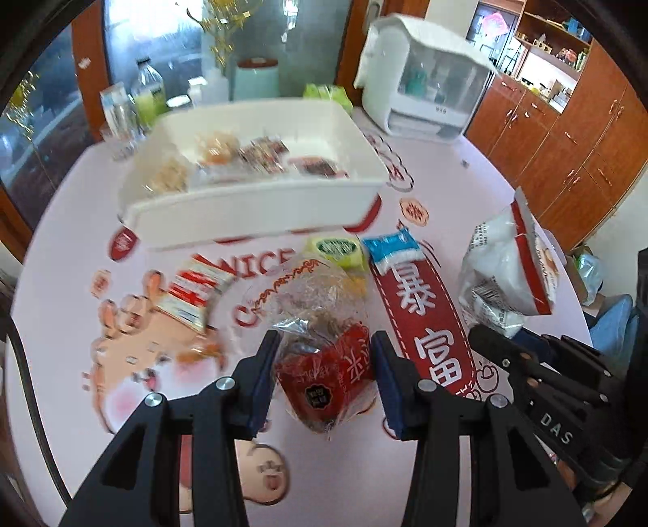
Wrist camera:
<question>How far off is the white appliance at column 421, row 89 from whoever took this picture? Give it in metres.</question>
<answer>Maybe 0.395 m.</answer>
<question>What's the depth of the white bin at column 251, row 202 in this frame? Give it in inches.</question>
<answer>Approximately 9.4 in.</answer>
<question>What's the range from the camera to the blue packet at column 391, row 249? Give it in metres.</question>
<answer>0.286 m or so.</answer>
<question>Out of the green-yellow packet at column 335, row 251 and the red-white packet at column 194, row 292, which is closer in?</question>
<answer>I'd say the red-white packet.</answer>
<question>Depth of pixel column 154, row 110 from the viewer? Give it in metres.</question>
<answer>Looks like 0.346 m.</answer>
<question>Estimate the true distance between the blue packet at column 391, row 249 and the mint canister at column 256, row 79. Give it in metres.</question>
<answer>That's roughly 0.429 m.</answer>
